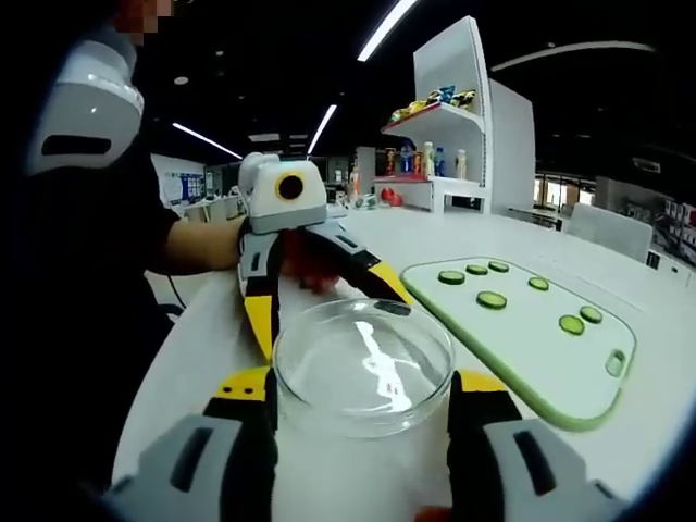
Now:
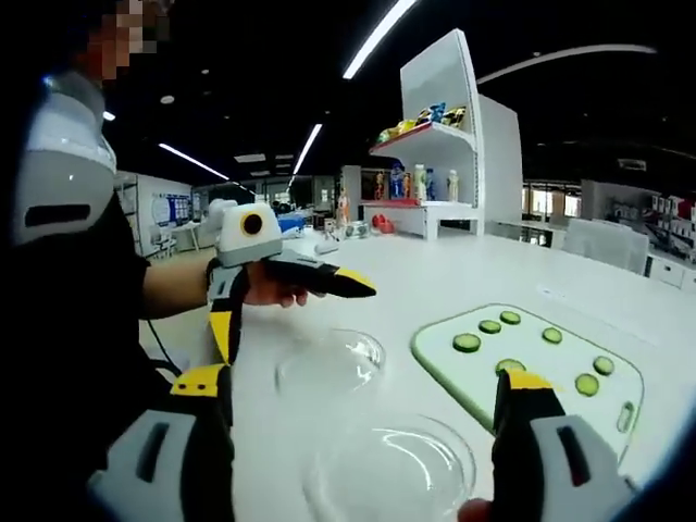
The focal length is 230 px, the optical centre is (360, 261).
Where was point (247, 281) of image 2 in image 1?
moved
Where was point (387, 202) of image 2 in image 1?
[397, 178]
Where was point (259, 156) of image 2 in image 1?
[273, 135]
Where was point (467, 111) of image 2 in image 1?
[476, 94]
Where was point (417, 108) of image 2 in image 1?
[427, 90]
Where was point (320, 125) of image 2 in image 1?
[334, 106]
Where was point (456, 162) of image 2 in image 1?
[464, 142]
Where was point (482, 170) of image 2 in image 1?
[490, 151]
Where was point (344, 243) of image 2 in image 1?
[353, 211]
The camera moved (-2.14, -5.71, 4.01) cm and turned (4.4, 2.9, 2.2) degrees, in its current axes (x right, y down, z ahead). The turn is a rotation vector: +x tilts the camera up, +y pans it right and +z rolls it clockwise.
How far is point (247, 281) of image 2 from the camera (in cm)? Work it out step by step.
Match in image 1: it moved, so can't triangulate
Depth ~ 24.0 cm
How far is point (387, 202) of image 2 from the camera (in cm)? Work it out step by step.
Match in image 1: (397, 178)
Lens distortion: small
With the camera's turn undone = (397, 178) rotated by (-4.4, -2.9, -2.2) degrees = (382, 197)
Disparity in x = 382 - 387 = -5 px, too small to triangulate
Depth ~ 118.7 cm
